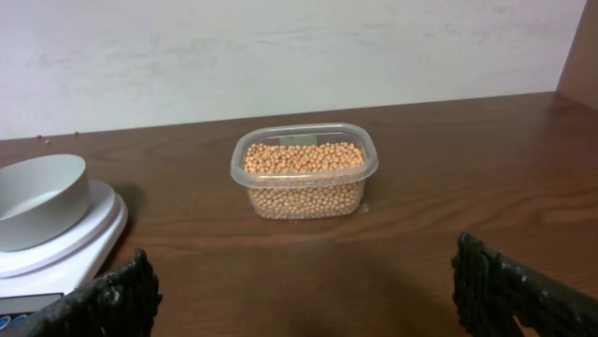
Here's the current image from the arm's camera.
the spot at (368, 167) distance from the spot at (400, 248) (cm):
9
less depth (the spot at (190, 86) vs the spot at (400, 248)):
spot at (400, 248)
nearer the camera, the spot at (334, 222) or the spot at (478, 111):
spot at (334, 222)
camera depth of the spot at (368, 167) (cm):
30
